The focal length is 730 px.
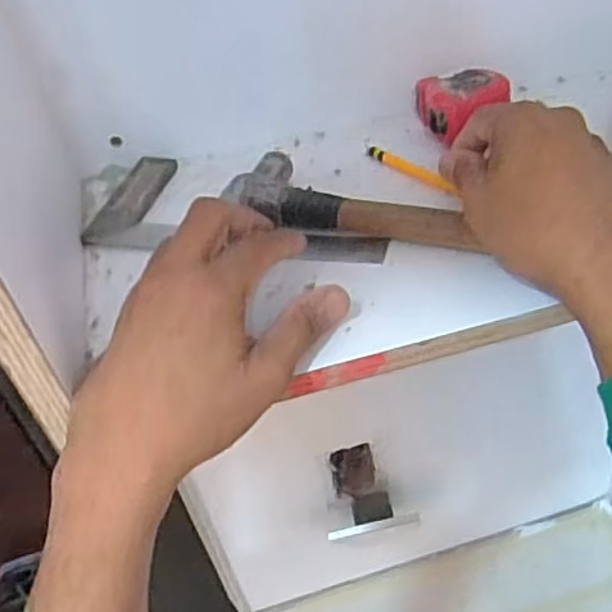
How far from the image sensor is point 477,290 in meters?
0.434

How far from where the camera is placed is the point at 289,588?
1.014 metres

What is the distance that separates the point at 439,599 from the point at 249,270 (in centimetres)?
77.7

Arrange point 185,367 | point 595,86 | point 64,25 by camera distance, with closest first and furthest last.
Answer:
point 185,367 → point 64,25 → point 595,86

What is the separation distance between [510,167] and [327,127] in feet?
0.796

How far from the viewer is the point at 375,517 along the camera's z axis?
36.29 inches

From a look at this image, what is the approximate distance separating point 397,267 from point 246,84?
8.73 inches

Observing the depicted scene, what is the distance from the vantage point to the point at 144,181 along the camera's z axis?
1.841ft

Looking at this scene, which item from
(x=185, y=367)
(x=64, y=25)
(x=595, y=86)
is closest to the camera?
(x=185, y=367)

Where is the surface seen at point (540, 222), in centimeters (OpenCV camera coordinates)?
(12.3, -4.4, 36.9)

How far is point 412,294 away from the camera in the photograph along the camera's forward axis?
1.434ft

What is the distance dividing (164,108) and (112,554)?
359 millimetres

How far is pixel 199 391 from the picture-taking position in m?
0.350

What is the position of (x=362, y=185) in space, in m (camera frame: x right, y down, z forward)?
(0.043, -0.085, 0.528)

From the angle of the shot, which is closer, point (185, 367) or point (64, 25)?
point (185, 367)

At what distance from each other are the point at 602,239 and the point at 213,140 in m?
0.342

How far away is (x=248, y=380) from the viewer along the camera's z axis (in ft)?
1.187

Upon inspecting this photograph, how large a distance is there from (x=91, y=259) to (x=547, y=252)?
29.7 centimetres

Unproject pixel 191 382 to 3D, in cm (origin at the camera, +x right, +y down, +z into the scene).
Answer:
(-5.2, 3.7, 35.0)

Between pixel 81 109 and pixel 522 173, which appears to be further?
pixel 81 109

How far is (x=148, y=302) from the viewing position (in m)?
0.371

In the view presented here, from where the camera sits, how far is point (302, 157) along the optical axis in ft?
1.862
